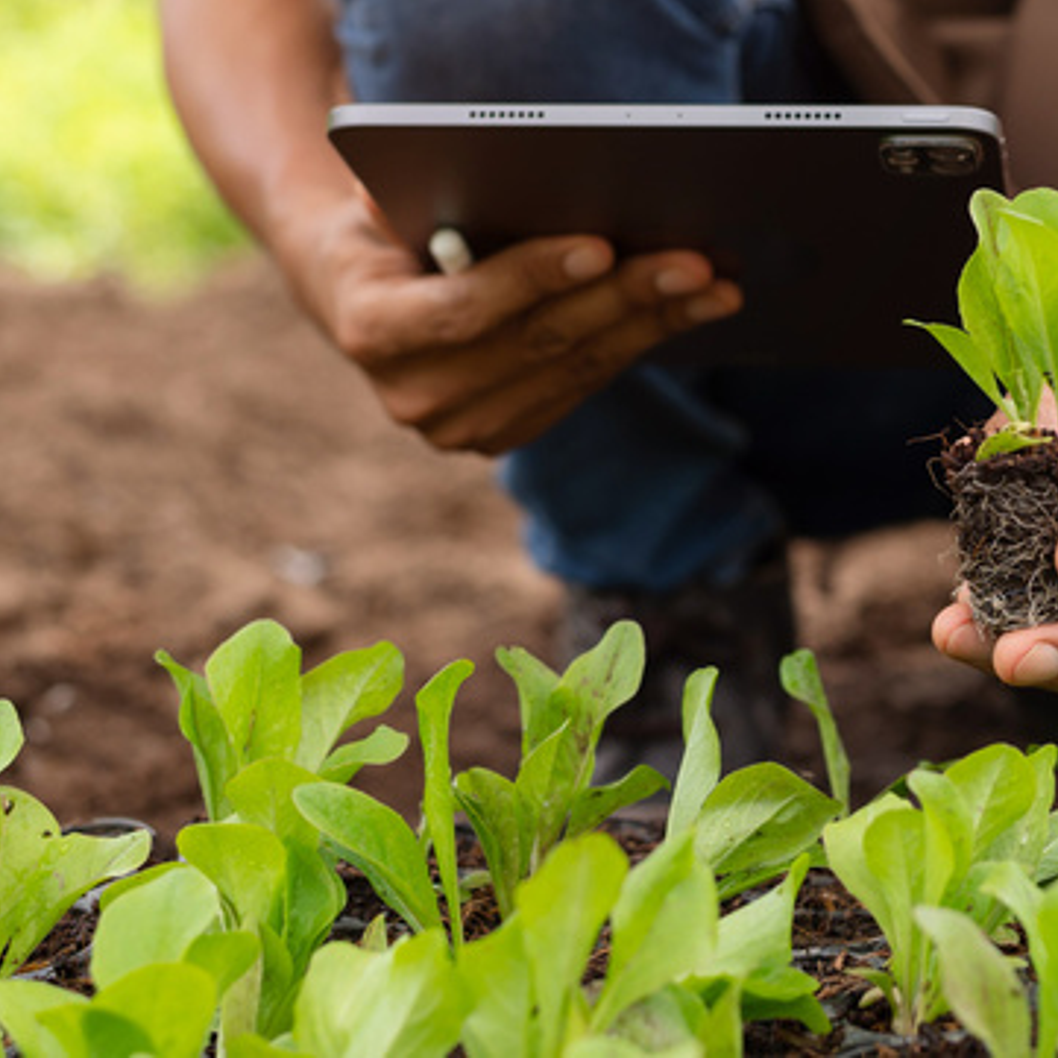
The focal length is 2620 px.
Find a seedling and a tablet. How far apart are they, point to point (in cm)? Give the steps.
Seedling: pixel (1027, 361), depth ≈ 80.4 cm
Tablet: pixel (710, 194), depth ≈ 98.6 cm
Offset across the image ≈ 11.7 cm
Depth offset = 98.6 − 80.4 = 18.2 cm
Distance = √(offset across the image² + depth offset²) = √(11.7² + 18.2²) = 21.6 cm
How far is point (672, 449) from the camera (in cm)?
129.4
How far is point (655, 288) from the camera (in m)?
1.054
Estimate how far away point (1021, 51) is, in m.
1.234
